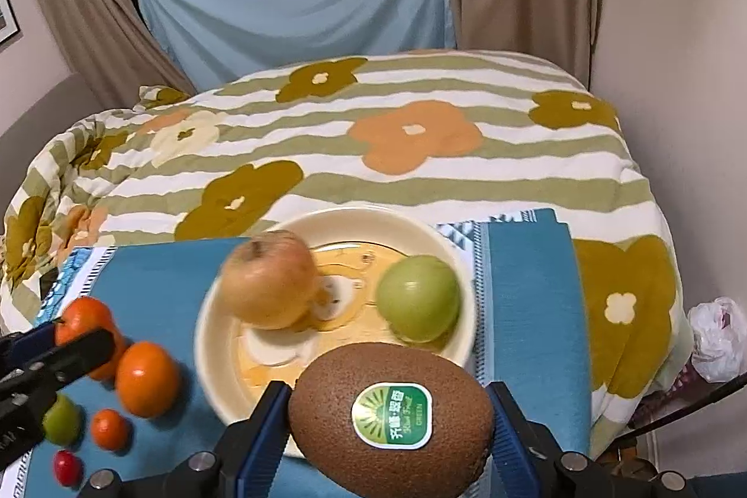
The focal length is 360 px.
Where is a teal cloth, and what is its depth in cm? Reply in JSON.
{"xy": [533, 308], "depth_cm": 24.8}
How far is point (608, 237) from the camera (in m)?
0.487
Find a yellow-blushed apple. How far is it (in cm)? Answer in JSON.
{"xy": [270, 278], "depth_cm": 22.5}
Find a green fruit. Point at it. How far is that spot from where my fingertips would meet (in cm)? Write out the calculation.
Where the fingertips would meet: at (388, 397), depth ≈ 12.9 cm
Green fruit: at (418, 297), depth ≈ 21.8 cm
Ahead = object depth − fingertip depth = 21.8 − 12.9 = 8.9 cm
Right of the fingertips ≈ 1.9 cm
Down from the fingertips ≈ -3.7 cm
Distance = √(ahead² + right² + down²) = √(8.9² + 1.9² + (-3.7)²) = 9.8 cm
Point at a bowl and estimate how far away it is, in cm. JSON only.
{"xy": [447, 249], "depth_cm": 25.5}
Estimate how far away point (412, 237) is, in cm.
28.0
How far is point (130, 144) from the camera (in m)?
0.938
